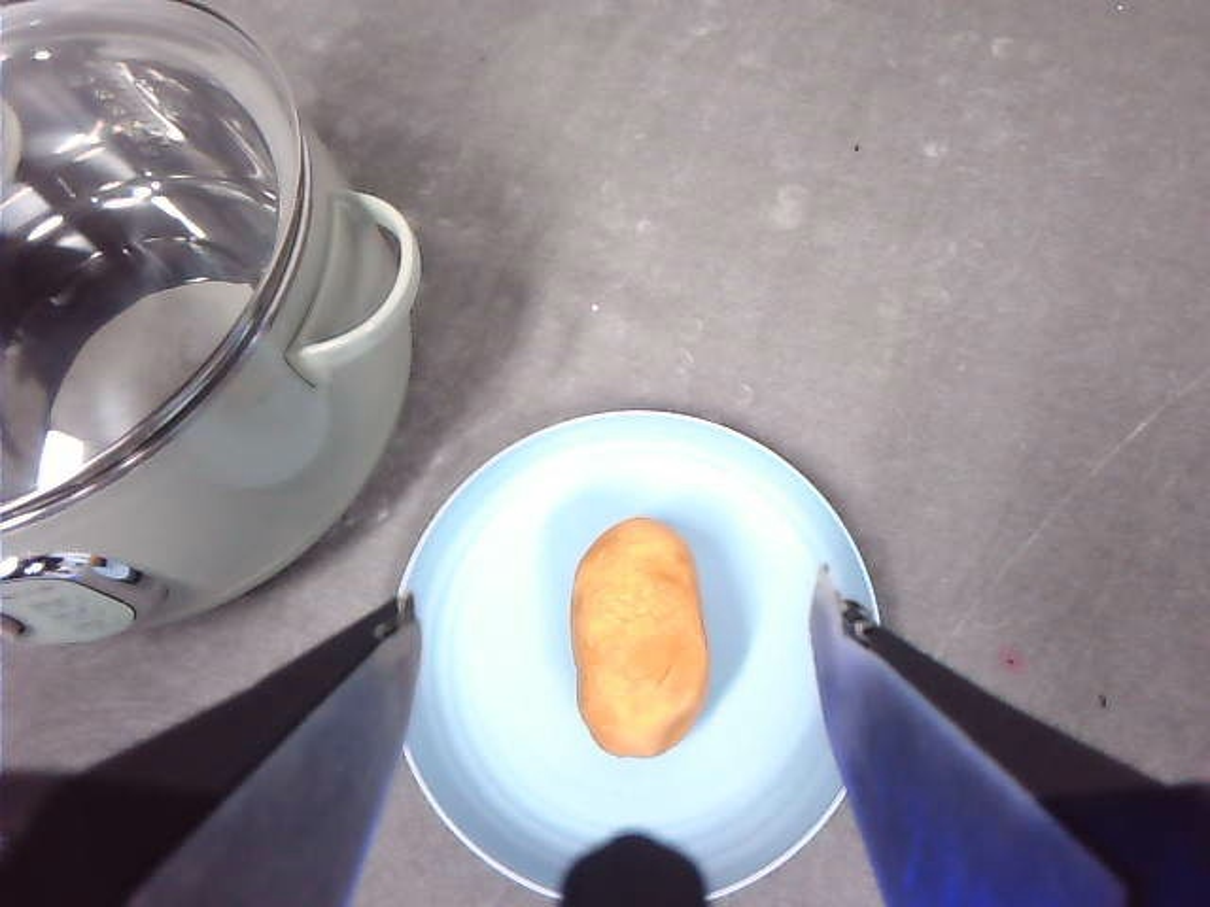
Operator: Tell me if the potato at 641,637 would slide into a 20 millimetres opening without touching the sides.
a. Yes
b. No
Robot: b
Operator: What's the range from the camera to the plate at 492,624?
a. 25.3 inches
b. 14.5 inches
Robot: b
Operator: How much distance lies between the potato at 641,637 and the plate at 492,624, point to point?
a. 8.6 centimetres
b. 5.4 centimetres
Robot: a
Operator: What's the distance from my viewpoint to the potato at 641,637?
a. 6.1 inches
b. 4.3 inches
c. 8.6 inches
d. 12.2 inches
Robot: d
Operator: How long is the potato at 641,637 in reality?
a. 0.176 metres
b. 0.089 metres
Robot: b
